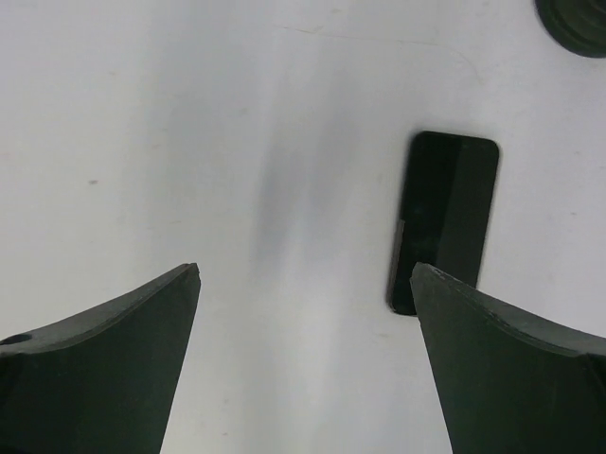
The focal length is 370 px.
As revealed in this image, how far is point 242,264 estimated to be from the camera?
0.976 ft

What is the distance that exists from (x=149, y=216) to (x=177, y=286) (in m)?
0.188

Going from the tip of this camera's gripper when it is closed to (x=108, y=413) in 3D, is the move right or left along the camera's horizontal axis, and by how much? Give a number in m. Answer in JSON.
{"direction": "left", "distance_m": 0.044}

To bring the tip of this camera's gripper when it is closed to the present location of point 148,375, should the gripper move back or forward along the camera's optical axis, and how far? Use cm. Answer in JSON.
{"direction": "back", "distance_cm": 4.6}

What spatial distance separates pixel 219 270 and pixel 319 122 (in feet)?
0.466

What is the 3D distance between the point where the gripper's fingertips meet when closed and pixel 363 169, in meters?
0.163

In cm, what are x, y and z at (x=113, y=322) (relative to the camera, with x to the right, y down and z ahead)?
(-4.6, 2.2, 8.8)

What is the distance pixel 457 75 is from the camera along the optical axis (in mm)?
287

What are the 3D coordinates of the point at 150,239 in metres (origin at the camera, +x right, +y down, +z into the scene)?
(-0.126, 0.008, 0.295)

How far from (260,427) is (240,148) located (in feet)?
0.765

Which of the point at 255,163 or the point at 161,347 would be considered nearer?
the point at 161,347

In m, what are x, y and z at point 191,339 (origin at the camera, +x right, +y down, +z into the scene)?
(-0.095, 0.090, 0.302)

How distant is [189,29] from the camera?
0.922 feet

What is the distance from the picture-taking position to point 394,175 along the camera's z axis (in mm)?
293

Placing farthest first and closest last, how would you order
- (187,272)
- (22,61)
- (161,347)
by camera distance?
(22,61)
(187,272)
(161,347)

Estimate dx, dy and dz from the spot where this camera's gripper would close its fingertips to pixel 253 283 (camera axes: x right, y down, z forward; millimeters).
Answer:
(-42, 26, 150)

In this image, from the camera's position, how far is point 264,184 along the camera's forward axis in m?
0.292

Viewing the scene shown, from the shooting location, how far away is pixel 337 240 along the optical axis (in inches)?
11.68

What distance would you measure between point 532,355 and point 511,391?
0.013 metres

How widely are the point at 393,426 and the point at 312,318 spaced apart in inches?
4.62

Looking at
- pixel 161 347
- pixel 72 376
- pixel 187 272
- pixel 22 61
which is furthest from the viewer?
pixel 22 61

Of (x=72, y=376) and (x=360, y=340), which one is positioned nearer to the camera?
(x=72, y=376)

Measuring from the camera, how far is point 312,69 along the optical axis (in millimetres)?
285

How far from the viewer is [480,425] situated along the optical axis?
0.092m

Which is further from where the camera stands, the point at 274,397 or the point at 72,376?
the point at 274,397

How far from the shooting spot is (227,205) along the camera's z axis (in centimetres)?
29.3

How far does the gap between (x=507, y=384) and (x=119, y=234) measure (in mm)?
290
